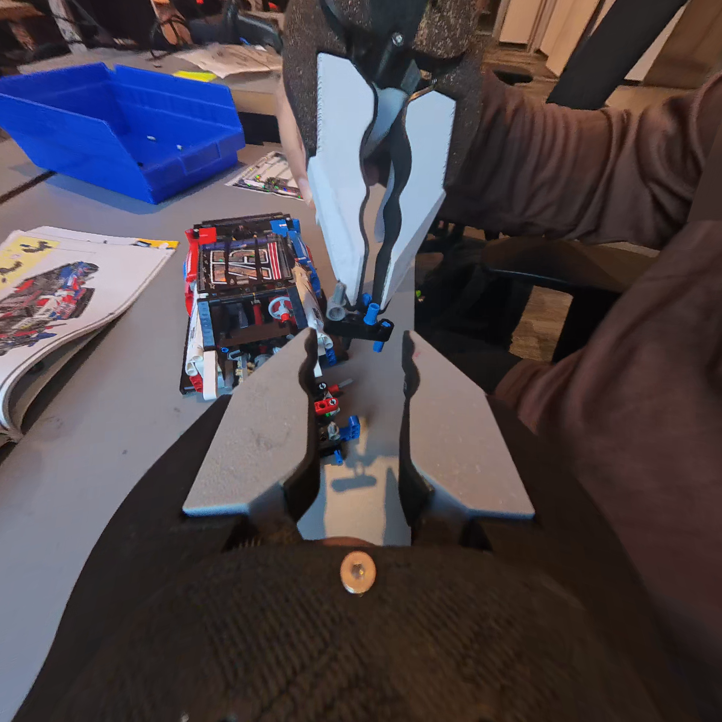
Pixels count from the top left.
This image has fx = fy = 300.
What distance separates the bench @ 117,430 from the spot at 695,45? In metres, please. approximately 6.469 metres
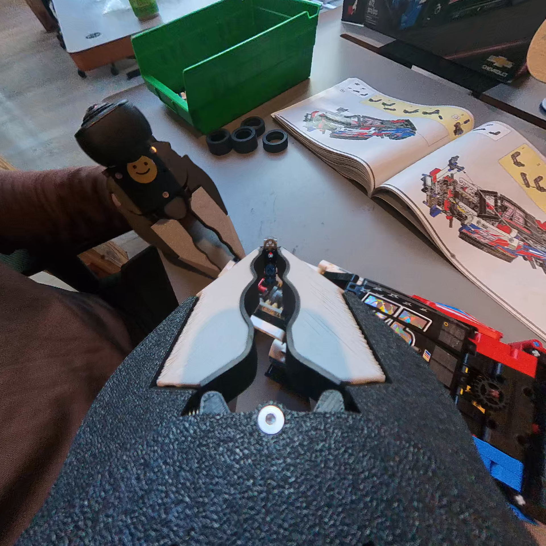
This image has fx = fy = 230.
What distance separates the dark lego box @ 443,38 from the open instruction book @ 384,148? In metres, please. approximately 0.368 metres
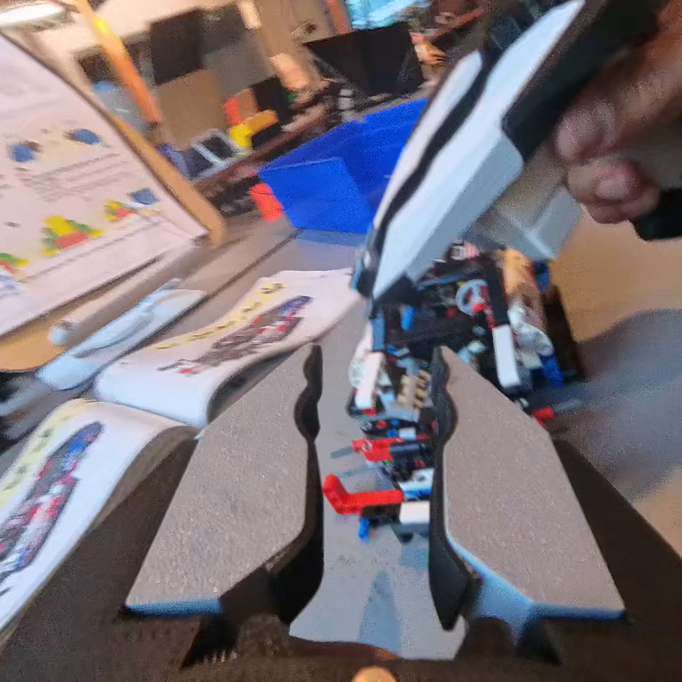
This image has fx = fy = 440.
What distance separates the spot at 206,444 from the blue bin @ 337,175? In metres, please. approximately 0.512 metres
